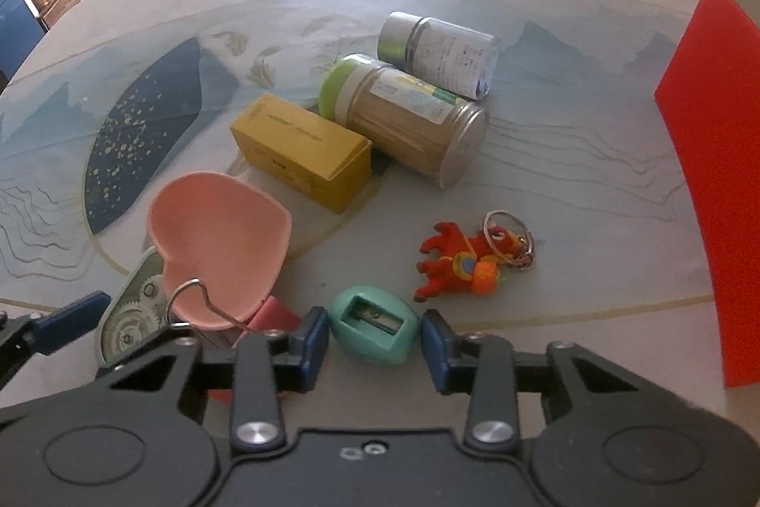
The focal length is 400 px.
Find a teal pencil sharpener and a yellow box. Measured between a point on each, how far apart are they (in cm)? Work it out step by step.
Teal pencil sharpener: at (374, 331), depth ≈ 13.9 cm
Yellow box: at (299, 150), depth ≈ 18.5 cm
Difference in the image plane ≈ 8.1 cm
Depth difference = 18.5 - 13.9 = 4.6 cm
Straight-line distance = √(difference in the image plane² + depth difference²) = √(8.1² + 4.6²) = 9.3 cm
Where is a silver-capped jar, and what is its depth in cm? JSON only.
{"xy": [439, 53], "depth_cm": 20.7}
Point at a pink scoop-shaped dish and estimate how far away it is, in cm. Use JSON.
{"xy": [219, 239], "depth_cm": 17.6}
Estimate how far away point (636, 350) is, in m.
0.156
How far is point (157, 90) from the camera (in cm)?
27.1
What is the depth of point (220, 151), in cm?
23.2
